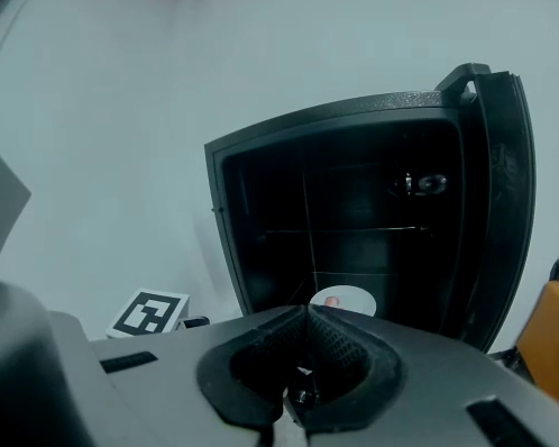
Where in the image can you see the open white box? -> I can't answer that: there isn't an open white box in the photo.
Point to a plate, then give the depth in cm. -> <342, 300>, 37.3 cm
